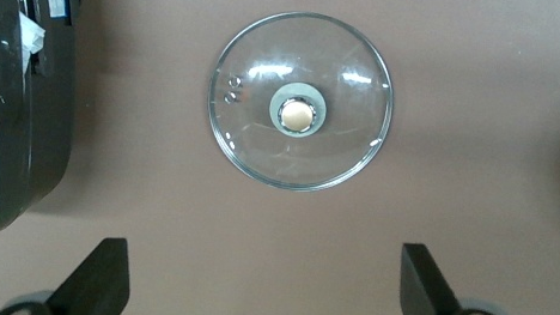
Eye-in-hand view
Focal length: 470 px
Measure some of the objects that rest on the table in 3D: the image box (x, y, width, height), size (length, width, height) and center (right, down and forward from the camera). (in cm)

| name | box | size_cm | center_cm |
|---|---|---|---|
| glass pot lid | [208, 12, 186, 178] | [23.7, 23.3, 5.3] | [2.5, -6.1, 58.7] |

